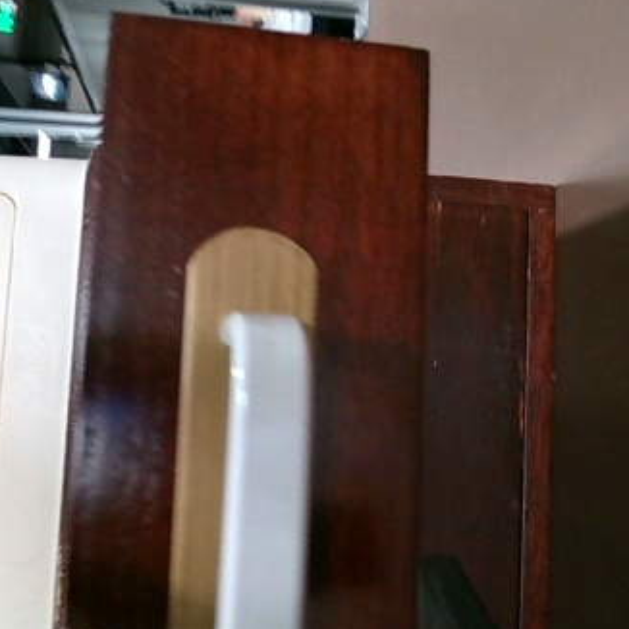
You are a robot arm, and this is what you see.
Query: If I want the fingers aimed exactly at the pale wood strip at [199, 487], how do I shift them without going forward?
Result: 0.001 m right and 0.013 m up
Query: distance from fingertips to the white bar handle at [265, 537]?
(a) 0.152 m
(b) 0.076 m
(c) 0.038 m
(d) 0.301 m
Result: (c)
